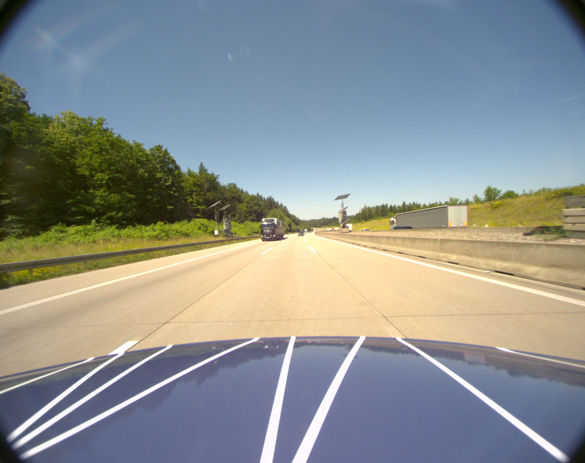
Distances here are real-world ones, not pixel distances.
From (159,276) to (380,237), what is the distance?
1410 centimetres

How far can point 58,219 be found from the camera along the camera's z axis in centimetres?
2510

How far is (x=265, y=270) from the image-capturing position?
346 inches

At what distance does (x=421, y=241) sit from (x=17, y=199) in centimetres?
4034

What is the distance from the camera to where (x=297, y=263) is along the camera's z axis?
34.9ft

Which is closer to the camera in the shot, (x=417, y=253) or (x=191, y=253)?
(x=417, y=253)

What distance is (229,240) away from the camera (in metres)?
30.0

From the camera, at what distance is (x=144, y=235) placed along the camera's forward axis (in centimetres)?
1979

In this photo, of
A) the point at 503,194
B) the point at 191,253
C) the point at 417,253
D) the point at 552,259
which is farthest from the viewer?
the point at 503,194

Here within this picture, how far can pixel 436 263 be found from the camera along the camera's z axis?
9.29 meters

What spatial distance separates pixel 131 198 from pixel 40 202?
12.9 metres

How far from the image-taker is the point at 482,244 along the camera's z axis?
23.8ft

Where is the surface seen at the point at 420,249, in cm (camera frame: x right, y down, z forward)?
(665, 80, 1080)

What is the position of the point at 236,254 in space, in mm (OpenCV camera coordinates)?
(-4410, 1581, 15881)

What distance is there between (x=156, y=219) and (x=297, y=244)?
28828 mm

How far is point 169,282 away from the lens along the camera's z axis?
282 inches

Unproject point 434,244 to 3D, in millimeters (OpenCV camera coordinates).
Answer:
(6639, 524, 9714)

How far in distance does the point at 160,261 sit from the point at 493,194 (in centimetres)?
5454

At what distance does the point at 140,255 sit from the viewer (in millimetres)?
12825

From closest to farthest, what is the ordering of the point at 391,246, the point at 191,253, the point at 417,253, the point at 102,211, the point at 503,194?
the point at 417,253 < the point at 391,246 < the point at 191,253 < the point at 102,211 < the point at 503,194

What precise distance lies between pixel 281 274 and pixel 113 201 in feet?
113

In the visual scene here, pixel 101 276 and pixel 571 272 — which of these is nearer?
pixel 571 272

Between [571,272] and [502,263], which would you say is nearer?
[571,272]
